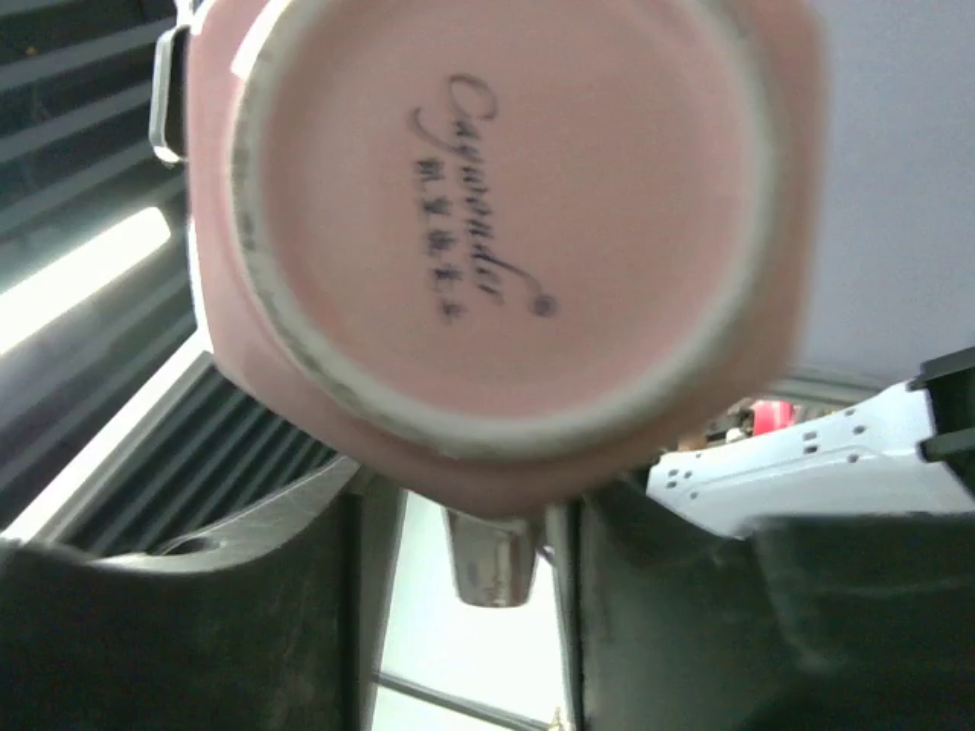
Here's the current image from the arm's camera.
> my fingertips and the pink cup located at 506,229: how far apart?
0.077 m away.
